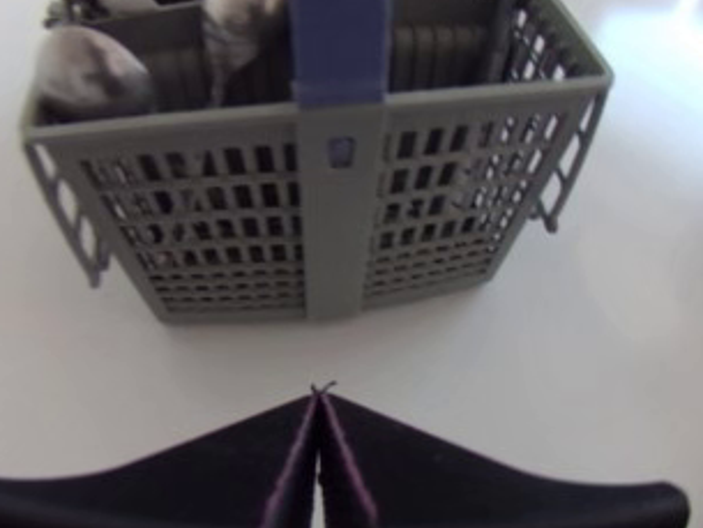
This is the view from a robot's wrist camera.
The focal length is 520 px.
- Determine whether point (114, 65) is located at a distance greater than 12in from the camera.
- no
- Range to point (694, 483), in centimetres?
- 18.1cm
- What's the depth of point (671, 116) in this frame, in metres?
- 0.292m
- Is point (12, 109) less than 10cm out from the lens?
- no
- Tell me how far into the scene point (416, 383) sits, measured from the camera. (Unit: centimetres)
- 20.1cm
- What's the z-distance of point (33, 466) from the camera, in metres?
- 0.171m
